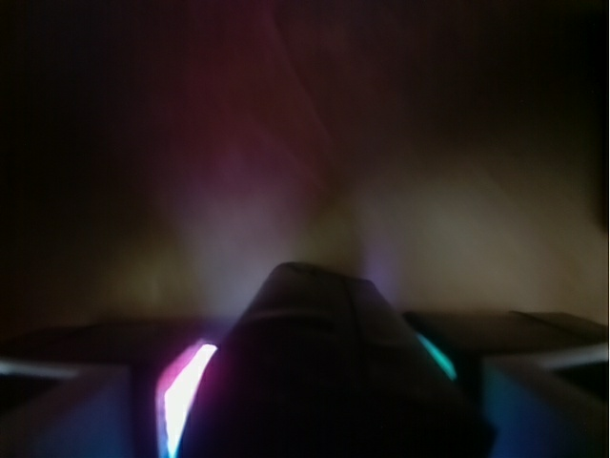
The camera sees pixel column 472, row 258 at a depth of 8.2 centimeters.
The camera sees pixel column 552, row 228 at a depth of 7.9 centimeters.
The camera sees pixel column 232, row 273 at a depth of 9.0 centimeters.
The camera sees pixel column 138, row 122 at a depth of 9.7 centimeters.
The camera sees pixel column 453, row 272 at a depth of 8.2 centimeters.
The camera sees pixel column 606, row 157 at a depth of 7.8 centimeters.
